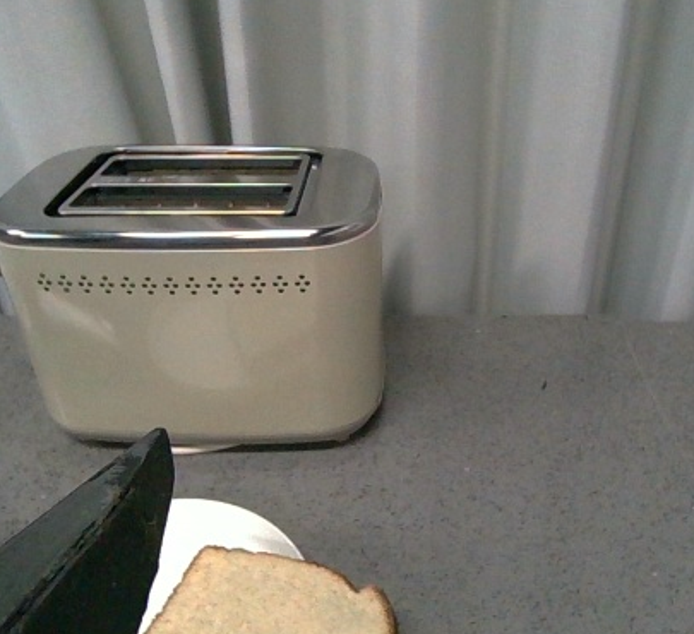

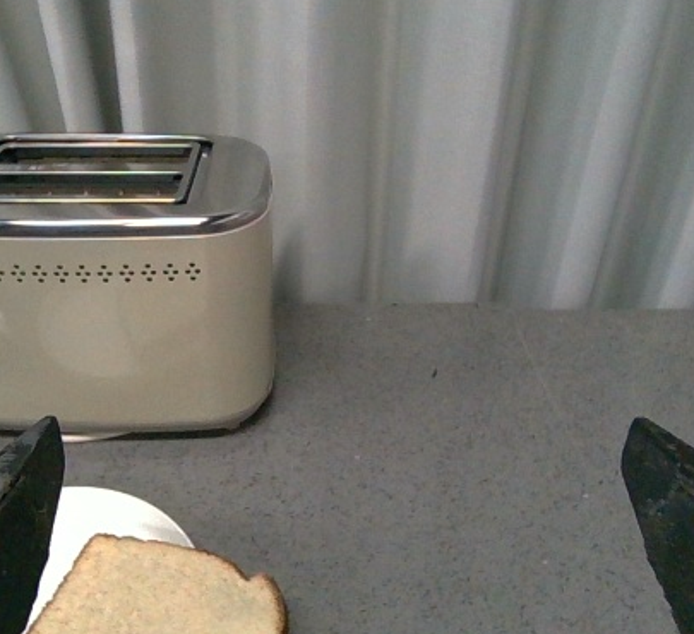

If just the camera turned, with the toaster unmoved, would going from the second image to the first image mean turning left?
Yes.

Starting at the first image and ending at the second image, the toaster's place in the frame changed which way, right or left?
Left.

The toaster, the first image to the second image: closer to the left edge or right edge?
Left edge.

